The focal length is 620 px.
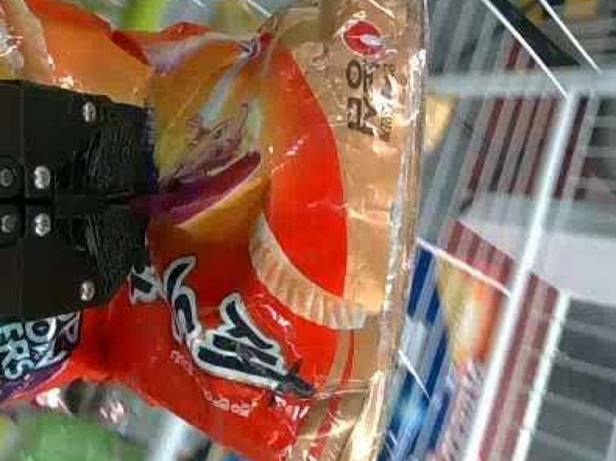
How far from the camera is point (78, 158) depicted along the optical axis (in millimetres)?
149

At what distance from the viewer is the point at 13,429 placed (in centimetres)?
48.6

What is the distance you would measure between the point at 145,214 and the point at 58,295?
0.038 meters

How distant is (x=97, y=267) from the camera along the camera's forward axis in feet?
0.508

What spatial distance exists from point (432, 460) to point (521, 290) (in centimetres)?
14.4

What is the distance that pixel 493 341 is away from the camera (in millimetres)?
457

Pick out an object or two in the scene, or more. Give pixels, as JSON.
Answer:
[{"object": "red-orange snack bag", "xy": [301, 162]}]

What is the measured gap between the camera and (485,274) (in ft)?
1.488

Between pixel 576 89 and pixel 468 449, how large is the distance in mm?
291

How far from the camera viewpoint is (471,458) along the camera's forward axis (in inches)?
17.28

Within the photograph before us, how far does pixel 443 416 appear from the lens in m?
0.444

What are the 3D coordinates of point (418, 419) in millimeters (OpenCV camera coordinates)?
(80, 135, 442)

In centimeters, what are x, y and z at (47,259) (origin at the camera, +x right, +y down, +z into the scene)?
(-5.6, 0.6, 13.7)

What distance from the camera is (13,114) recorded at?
126mm
